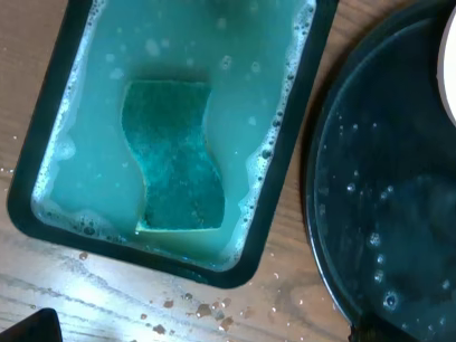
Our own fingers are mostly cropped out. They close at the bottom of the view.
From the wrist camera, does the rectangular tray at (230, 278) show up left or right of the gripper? right
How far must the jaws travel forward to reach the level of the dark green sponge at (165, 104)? 0.230 m
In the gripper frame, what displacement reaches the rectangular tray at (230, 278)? 0.021 m right, 0.126 m down, 0.183 m forward
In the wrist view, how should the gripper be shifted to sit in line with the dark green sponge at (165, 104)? 0.033 m left, 0.013 m up
